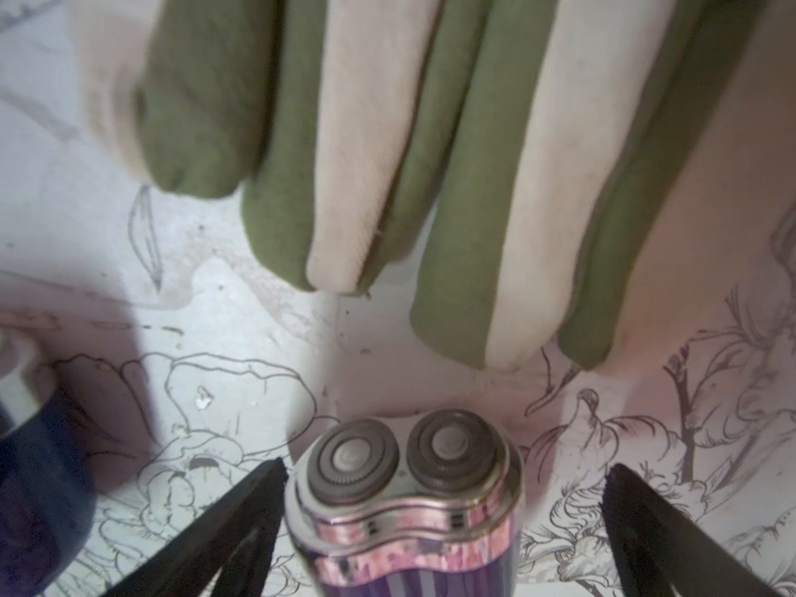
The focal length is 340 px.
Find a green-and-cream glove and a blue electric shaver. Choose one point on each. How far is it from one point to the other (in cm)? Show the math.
Green-and-cream glove: at (345, 154), depth ≈ 5.6 cm
Blue electric shaver: at (405, 497), depth ≈ 6.9 cm
Offset in the image plane ≈ 6.1 cm
Depth offset = 6.9 − 5.6 = 1.3 cm
Distance = √(offset in the image plane² + depth offset²) = √(6.1² + 1.3²) = 6.2 cm
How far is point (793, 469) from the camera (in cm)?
11.9
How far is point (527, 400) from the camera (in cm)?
9.8
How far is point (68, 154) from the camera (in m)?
0.066
